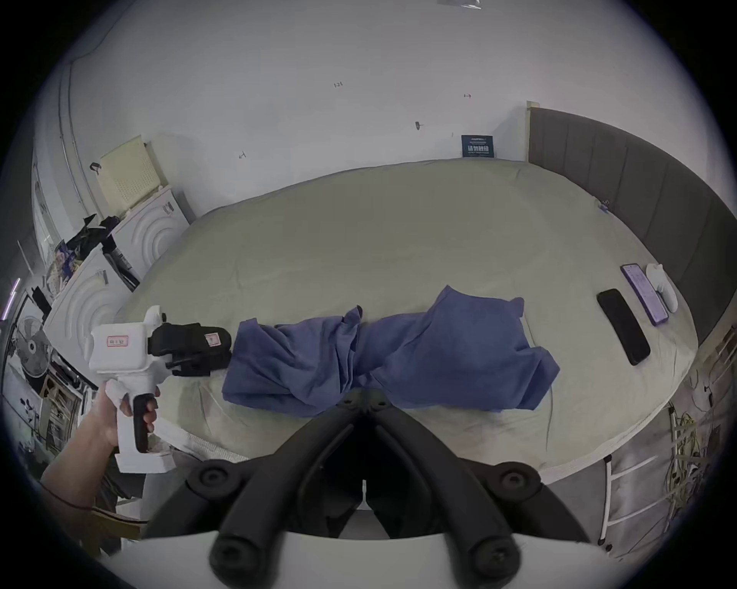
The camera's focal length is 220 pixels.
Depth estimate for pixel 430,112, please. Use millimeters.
Roughly 774 millimeters

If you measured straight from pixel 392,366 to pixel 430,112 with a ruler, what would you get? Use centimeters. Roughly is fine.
Roughly 113 centimeters

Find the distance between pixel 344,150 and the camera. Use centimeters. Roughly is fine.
Roughly 95 centimeters

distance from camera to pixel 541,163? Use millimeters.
Roughly 669 millimeters

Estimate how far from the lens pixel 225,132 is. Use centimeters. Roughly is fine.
Roughly 83 centimeters

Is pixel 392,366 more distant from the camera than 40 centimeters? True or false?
False

